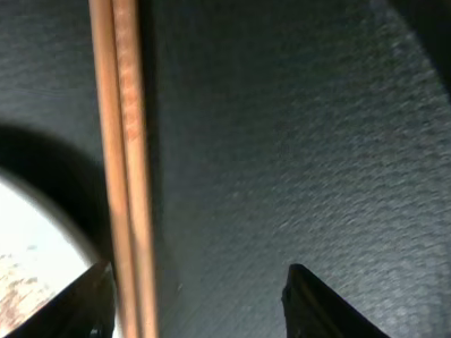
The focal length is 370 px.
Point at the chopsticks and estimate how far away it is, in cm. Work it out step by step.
Location: (119, 113)
Opposite edges: (103, 148), (147, 145)
Apparent size = sqrt((147 - 103)**2 + (148 - 145)**2) = 44 px
Actual size ~ 2.0 cm
Depth = focal length * actual size / apparent size = 370 * 2.0 / 44 = 16.8 cm
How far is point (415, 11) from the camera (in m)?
0.12
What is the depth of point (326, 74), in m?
0.14
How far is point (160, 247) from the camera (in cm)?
17.1
